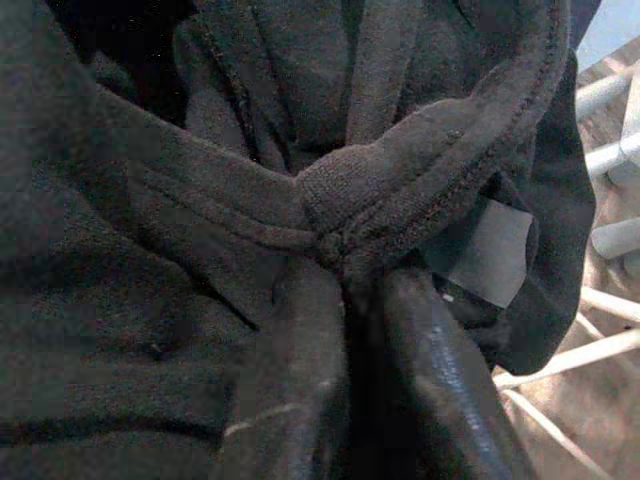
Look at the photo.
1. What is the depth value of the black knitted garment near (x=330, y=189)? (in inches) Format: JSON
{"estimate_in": 3.1}
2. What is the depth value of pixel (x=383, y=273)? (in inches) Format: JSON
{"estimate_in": 3.0}
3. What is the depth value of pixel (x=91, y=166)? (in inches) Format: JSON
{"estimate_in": 2.9}
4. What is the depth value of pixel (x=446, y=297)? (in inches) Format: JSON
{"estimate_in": 4.4}
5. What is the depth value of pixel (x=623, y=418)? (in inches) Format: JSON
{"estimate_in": 32.9}
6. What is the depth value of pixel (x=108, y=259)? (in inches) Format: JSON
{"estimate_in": 3.1}
